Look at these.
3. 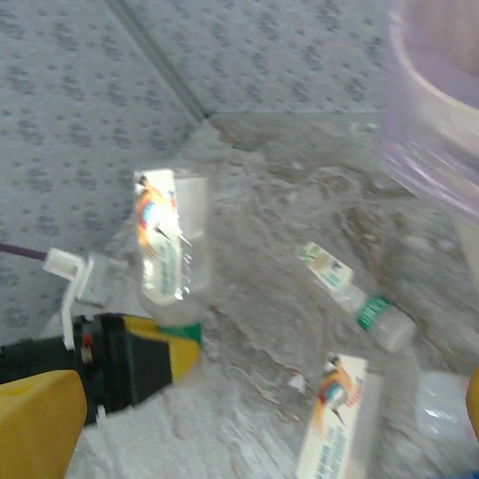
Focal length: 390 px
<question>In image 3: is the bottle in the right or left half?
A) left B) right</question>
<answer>B</answer>
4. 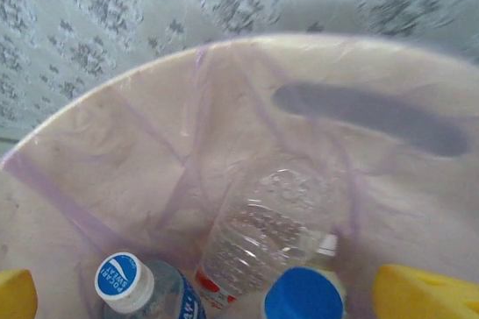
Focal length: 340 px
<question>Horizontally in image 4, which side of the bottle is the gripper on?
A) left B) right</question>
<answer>B</answer>
